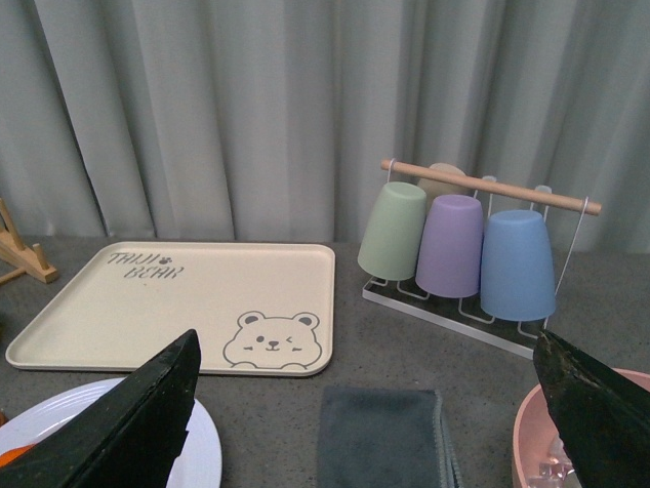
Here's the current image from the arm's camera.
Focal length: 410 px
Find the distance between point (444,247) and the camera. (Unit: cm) 46.9 centimetres
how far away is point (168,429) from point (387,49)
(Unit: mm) 585 millimetres
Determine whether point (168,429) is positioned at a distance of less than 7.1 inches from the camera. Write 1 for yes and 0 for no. 1
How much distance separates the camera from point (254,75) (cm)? 58.0 centimetres
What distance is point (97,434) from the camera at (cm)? 6.6 centimetres
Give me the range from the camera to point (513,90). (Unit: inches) 24.2 inches
